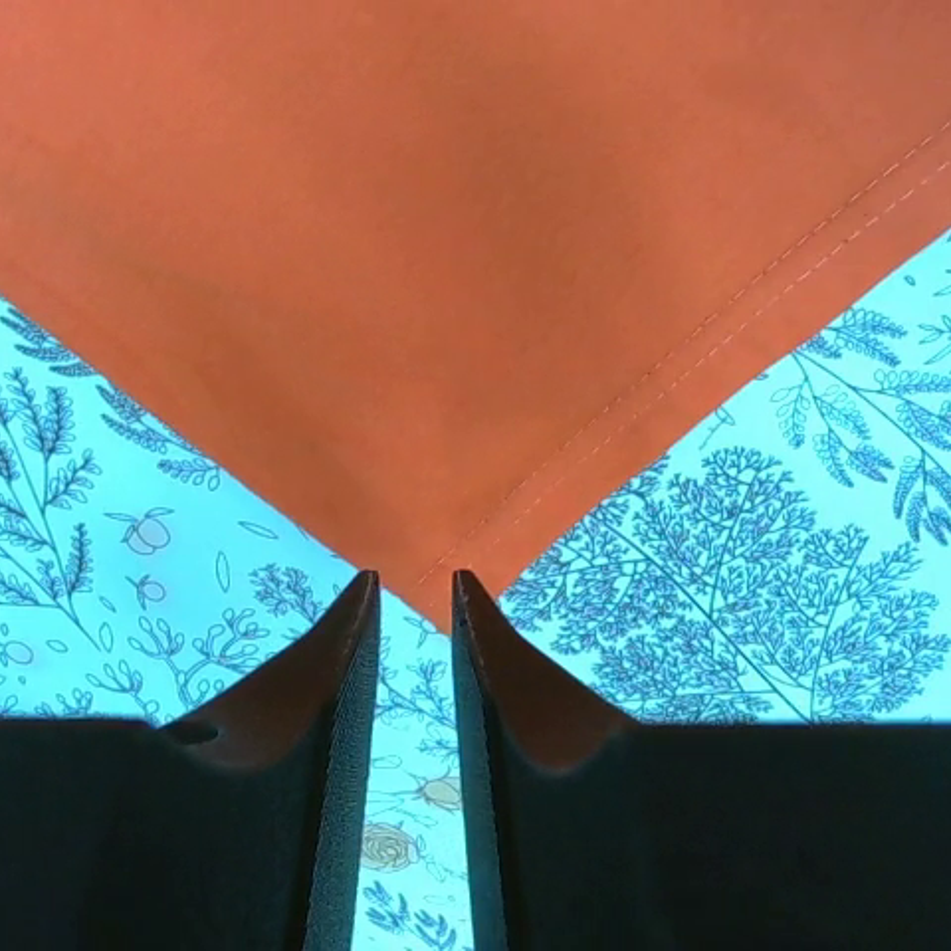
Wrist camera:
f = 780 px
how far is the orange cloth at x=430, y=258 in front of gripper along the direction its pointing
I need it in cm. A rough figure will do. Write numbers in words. Six centimetres
